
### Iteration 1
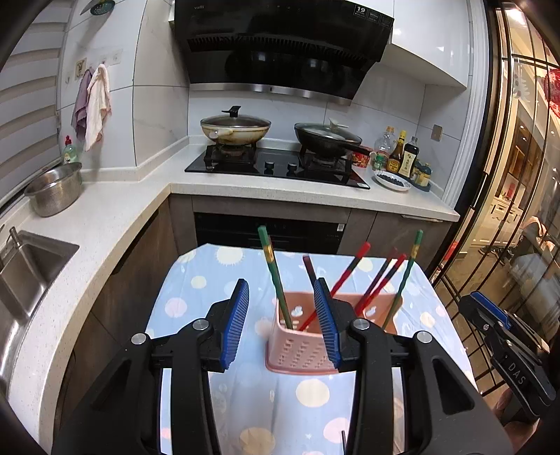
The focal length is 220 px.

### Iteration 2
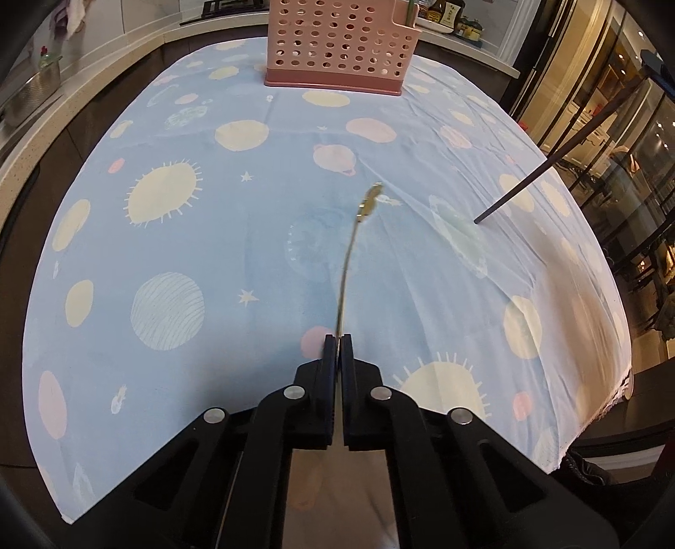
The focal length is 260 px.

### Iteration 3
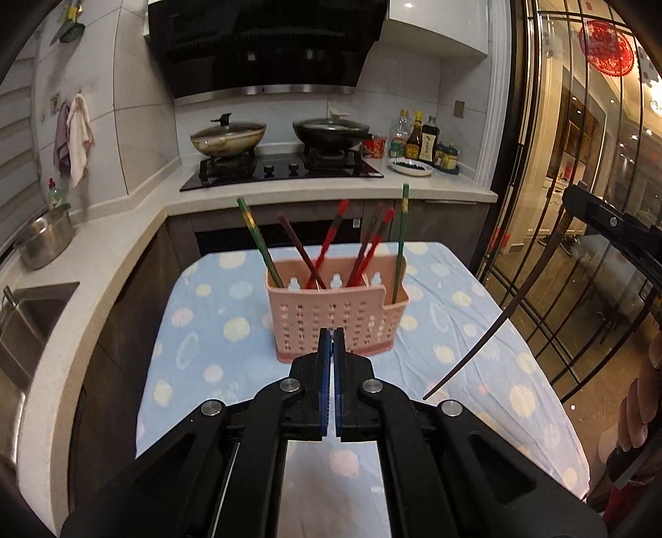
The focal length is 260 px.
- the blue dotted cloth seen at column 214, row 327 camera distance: 40 centimeters
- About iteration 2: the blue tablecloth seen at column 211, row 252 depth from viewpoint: 14 centimeters
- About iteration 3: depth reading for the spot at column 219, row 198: 72 centimeters
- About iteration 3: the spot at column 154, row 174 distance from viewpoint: 81 centimeters
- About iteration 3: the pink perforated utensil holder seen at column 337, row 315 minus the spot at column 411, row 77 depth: -76 centimeters
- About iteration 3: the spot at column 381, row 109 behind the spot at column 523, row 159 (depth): 40 centimeters
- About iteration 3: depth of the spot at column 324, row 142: 92 centimeters
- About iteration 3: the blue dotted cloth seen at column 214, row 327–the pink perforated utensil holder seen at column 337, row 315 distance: 23 centimeters
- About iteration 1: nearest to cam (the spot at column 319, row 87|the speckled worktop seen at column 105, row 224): the speckled worktop seen at column 105, row 224
